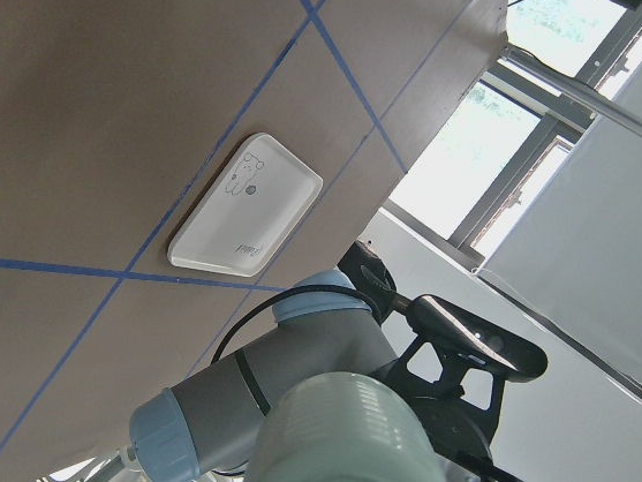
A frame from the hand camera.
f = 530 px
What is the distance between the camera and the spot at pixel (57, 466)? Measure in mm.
I'd say 885 millimetres.
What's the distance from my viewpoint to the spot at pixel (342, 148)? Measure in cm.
Its depth is about 97.1 centimetres.
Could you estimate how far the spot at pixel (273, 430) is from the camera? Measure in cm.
20.9 centimetres.
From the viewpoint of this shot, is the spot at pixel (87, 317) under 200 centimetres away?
yes
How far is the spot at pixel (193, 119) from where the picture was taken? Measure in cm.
Roughly 59.3 centimetres.
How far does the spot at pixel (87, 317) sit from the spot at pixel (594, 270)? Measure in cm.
Approximately 221.8 centimetres.
